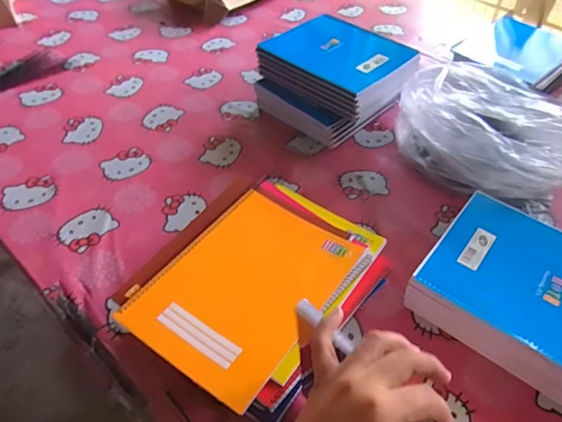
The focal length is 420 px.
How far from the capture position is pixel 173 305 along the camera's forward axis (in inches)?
20.75

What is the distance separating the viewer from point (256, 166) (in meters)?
0.772

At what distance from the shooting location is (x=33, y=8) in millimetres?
1229

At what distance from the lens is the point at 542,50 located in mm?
1382

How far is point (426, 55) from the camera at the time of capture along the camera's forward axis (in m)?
1.038

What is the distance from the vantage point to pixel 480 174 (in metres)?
0.647

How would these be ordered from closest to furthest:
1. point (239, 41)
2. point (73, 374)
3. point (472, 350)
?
point (472, 350), point (239, 41), point (73, 374)

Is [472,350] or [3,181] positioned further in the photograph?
[3,181]

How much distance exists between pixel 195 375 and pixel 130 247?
0.254 metres

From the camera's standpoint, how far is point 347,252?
1.815 feet

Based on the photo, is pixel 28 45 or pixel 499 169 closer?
pixel 499 169

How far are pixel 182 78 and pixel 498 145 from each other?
0.695 m

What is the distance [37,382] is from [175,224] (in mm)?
1102

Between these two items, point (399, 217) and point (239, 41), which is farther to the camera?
point (239, 41)

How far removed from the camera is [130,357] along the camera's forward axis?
540 millimetres

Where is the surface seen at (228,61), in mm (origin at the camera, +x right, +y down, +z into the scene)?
(-121, -357, 1033)

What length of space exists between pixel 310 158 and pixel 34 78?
0.658 metres

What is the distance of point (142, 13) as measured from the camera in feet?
4.027

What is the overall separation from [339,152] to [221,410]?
48.7cm

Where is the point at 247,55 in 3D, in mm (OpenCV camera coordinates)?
(-76, -379, 1051)

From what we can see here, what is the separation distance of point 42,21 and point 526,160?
1233mm

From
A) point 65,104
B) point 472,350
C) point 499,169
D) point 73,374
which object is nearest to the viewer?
point 472,350

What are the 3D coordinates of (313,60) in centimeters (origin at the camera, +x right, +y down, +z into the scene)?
(6.4, -28.2, 79.4)
